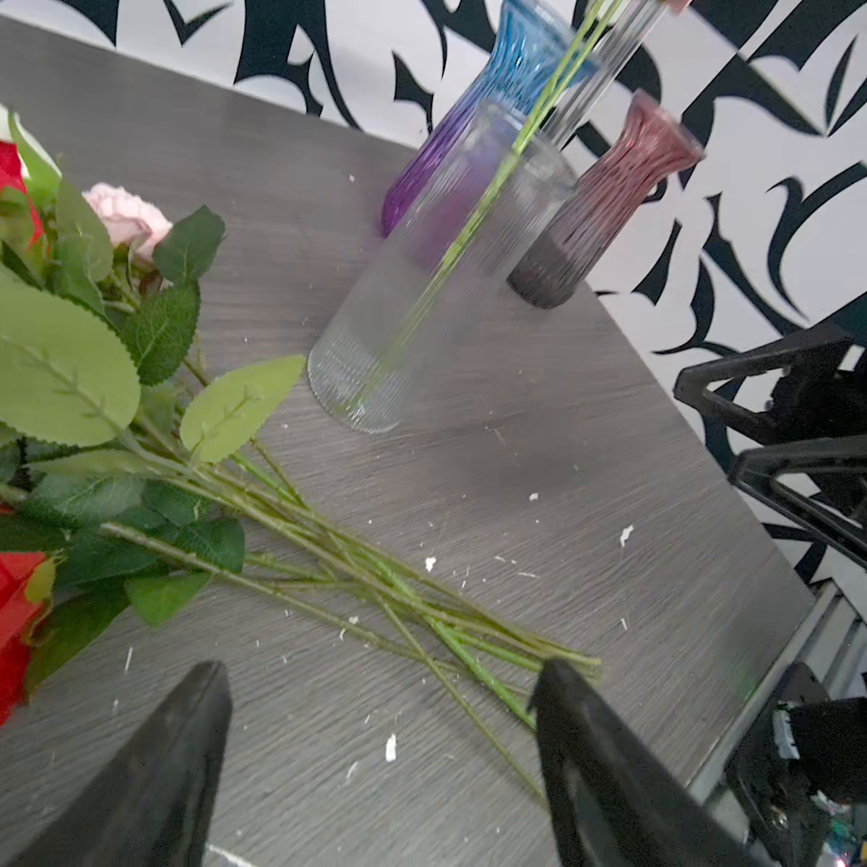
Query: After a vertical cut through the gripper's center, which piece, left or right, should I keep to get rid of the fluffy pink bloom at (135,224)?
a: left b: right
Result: b: right
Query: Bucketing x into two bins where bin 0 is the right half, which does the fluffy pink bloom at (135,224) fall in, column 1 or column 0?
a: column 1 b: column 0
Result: a: column 1
